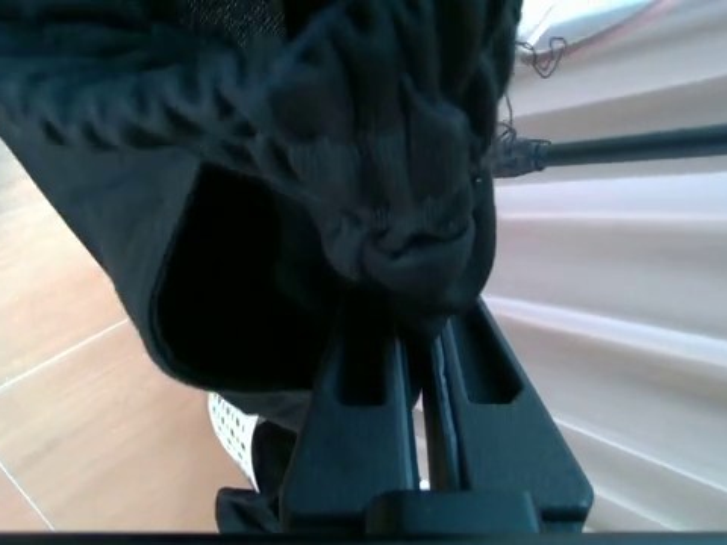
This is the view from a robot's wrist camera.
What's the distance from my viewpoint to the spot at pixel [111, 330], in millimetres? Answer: 1016 mm
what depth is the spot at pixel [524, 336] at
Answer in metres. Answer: 0.834 m
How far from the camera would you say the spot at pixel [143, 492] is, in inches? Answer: 43.6 in
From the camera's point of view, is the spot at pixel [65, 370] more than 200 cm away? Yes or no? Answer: no
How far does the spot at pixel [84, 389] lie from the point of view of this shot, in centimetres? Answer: 100.7 cm
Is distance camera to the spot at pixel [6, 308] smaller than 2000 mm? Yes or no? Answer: yes
